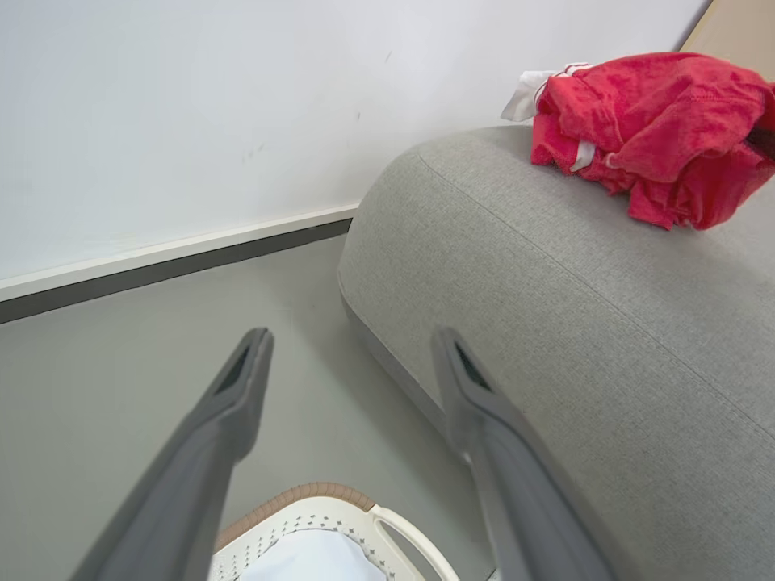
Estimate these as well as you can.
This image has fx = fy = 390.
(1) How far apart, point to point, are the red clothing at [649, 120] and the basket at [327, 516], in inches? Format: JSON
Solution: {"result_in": 18.1}
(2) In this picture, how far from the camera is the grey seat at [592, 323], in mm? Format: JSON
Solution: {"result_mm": 335}
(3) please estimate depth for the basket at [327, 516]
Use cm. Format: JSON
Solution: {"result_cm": 36.1}
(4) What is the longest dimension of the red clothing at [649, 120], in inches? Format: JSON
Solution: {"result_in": 8.4}
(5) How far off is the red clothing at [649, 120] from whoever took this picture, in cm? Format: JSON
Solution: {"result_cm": 33.9}
